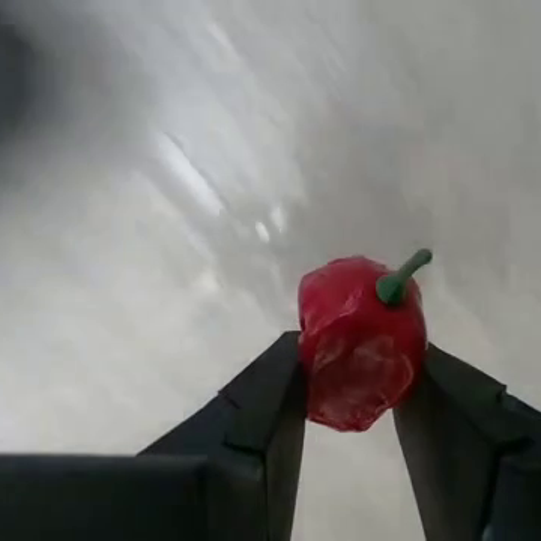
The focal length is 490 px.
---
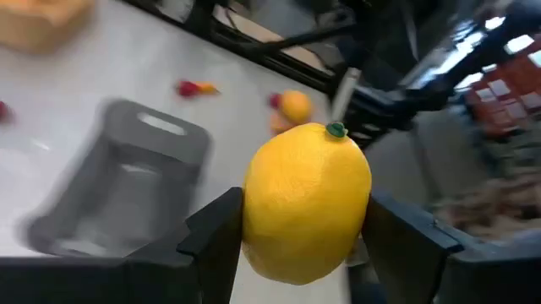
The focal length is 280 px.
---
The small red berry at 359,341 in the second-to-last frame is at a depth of 0.087 m.
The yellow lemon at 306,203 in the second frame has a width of 0.041 m.
